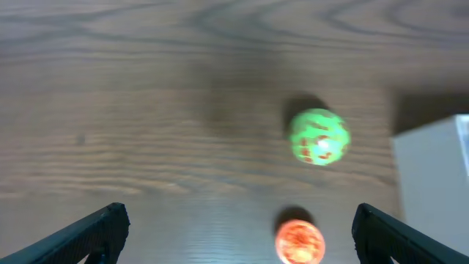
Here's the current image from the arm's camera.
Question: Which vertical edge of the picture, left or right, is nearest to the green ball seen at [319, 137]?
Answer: right

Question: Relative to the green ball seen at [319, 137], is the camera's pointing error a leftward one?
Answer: yes

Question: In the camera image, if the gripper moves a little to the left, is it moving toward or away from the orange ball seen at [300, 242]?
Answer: away from

